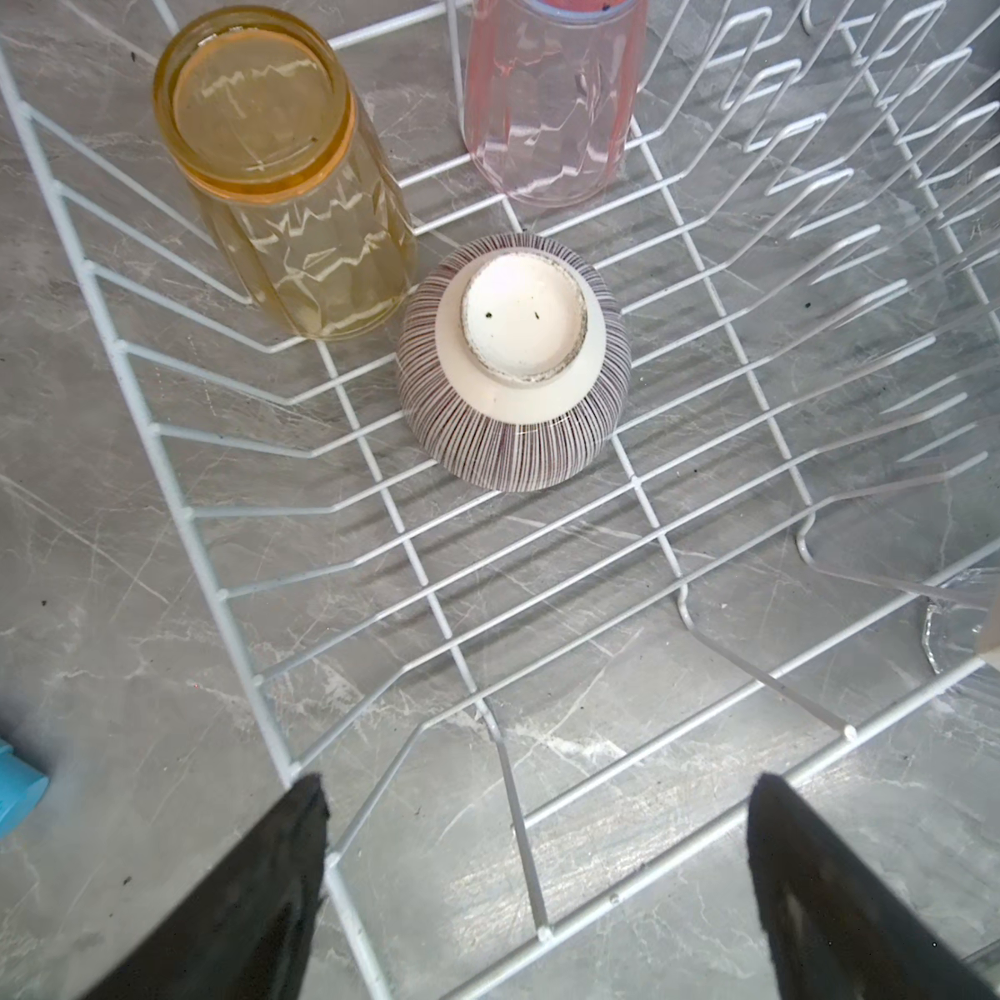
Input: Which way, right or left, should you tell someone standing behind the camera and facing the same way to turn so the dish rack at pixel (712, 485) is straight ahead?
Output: right
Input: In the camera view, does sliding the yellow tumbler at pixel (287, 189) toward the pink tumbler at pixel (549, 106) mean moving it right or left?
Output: right
